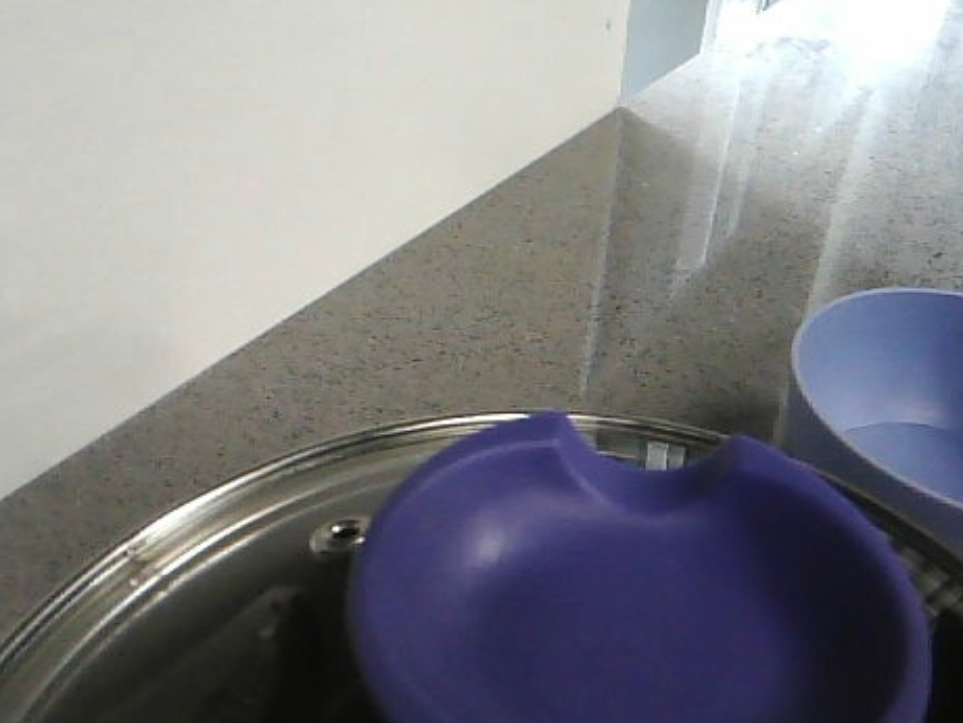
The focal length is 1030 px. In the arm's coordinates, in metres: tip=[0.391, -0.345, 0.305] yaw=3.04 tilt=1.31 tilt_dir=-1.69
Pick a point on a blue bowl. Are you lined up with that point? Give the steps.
Blue bowl: at (959, 406)
Where the gripper would land if lowered straight down: (630, 673)
Error right in the image ≈ 0.163 m
Error up in the image ≈ 0.293 m
Image right, in the arm's axes = (cos(yaw), sin(yaw)) = (cos(3.04), sin(3.04)) = (-0.995, 0.101)
Image up, in the arm's axes = (-sin(yaw), cos(yaw)) = (-0.101, -0.995)
Move = error right * image right + error up * image up = 0.163 * (-0.995, 0.101) + 0.293 * (-0.101, -0.995) = (-0.192, -0.275) m
New position = tip + move = (0.391, -0.345) + (-0.192, -0.275) = (0.199, -0.620) m
Distance to move = sqrt((-0.192)^2 + (-0.275)^2) = 0.335 m
Lined up (within 0.02 m)? 0.335 >= 0.02, so no
